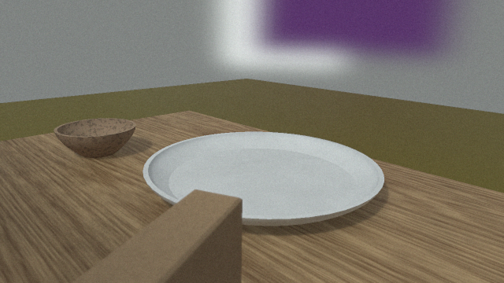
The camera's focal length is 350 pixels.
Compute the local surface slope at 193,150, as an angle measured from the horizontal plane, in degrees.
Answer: 35
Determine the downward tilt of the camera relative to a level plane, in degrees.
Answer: 17
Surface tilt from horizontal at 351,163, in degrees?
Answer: 36
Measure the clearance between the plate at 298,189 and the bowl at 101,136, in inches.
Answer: 2
